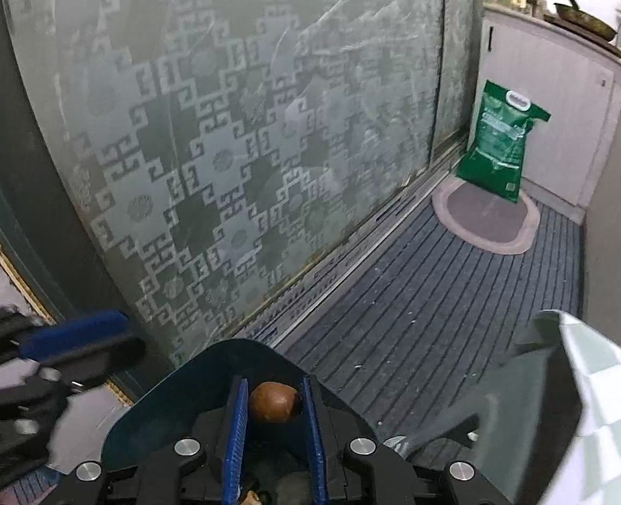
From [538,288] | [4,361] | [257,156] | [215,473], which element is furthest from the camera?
[538,288]

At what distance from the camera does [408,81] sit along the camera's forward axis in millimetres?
630

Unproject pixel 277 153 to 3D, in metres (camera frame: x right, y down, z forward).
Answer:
(-0.041, -0.133, 0.422)

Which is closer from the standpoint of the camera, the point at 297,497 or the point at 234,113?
the point at 234,113

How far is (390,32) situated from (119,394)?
0.718m

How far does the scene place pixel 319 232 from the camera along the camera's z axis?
602mm

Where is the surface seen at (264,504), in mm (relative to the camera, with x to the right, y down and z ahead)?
(-61, 385, 394)

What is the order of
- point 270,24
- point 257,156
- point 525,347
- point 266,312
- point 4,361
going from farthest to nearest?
point 266,312 > point 257,156 > point 270,24 > point 525,347 > point 4,361

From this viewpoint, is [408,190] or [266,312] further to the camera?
[408,190]

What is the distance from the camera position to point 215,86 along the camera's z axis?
300 mm

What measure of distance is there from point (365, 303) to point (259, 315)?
28.2 centimetres

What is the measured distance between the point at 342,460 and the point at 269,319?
50.6 centimetres

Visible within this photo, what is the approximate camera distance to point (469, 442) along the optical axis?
13.87 inches

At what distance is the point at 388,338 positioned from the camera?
0.662 meters

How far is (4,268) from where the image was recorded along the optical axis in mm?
162

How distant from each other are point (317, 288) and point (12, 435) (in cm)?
60.7

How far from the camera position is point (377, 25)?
46.2 centimetres

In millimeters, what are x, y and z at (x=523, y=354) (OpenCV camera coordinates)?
(163, 69, 200)

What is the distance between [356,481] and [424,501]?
0.062 ft

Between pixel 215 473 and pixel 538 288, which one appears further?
pixel 538 288

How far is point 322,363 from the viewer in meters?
0.621

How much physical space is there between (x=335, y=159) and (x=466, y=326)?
468 millimetres

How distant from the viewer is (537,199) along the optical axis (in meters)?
1.113
